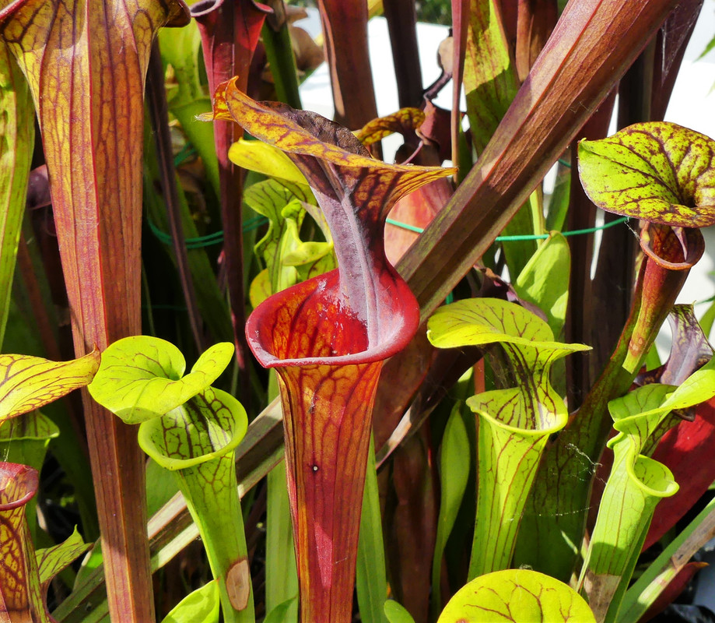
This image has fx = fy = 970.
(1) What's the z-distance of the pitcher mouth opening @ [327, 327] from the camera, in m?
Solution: 0.429m
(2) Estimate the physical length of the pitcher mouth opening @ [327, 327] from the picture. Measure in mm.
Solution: 75mm
